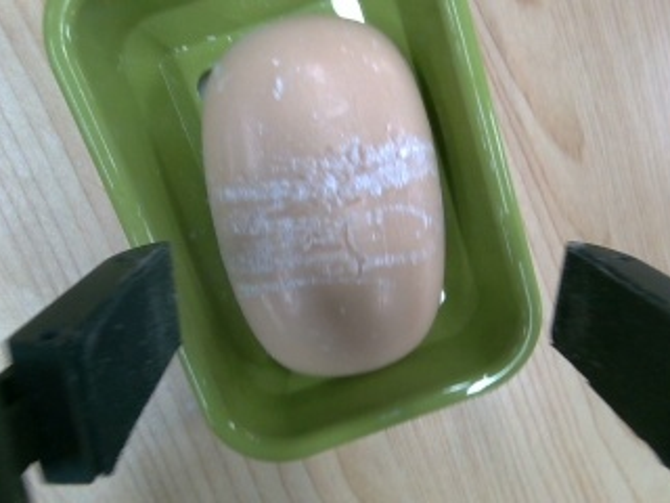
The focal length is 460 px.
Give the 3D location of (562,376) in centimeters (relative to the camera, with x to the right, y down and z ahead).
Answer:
(8.1, 4.4, 16.0)

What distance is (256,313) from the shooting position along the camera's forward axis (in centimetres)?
11.4

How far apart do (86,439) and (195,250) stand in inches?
2.57

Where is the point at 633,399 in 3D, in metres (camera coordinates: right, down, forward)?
(0.047, 0.023, 0.070)

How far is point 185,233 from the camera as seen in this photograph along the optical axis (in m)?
0.12

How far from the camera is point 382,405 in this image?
0.388 ft

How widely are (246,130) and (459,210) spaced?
62 millimetres

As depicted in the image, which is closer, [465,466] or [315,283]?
[315,283]

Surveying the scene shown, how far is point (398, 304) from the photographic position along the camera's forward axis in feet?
0.37

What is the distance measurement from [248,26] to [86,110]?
4.7 cm

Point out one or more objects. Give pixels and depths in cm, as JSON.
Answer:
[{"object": "pale oval soap bar", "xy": [323, 189], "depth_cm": 10.4}, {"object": "green soap dish", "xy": [499, 260], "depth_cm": 11.9}]

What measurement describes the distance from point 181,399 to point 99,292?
0.09 metres

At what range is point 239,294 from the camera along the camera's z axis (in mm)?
115

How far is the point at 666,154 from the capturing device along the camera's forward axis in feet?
0.49

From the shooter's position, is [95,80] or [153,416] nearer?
[95,80]

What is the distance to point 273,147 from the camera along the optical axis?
0.10 metres

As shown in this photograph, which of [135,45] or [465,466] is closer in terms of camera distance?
[135,45]

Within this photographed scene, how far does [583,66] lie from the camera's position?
0.14 m
